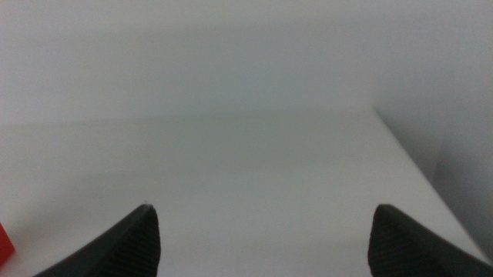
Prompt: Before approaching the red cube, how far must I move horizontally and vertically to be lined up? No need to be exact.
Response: 25 cm to the left and 16 cm down.

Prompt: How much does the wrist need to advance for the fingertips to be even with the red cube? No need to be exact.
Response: ~19 cm.

